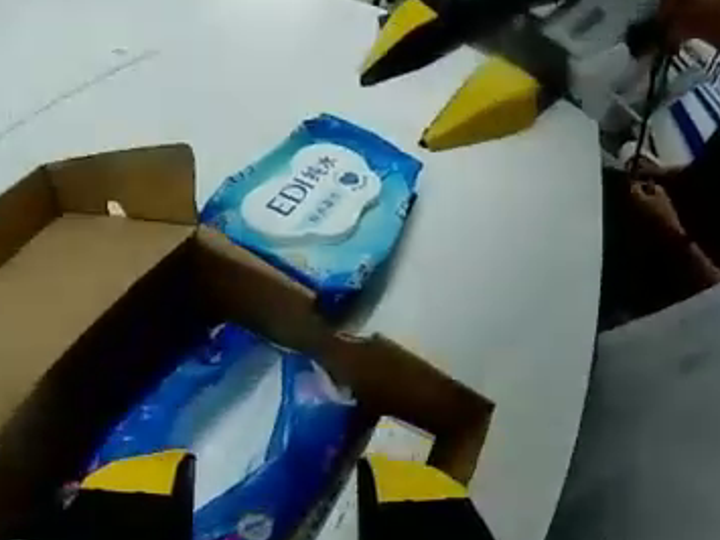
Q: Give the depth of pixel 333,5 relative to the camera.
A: 26.1 inches
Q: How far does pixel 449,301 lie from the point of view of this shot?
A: 12.3 inches
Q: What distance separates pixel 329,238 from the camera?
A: 10.3 inches
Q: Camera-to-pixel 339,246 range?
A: 10.3 inches
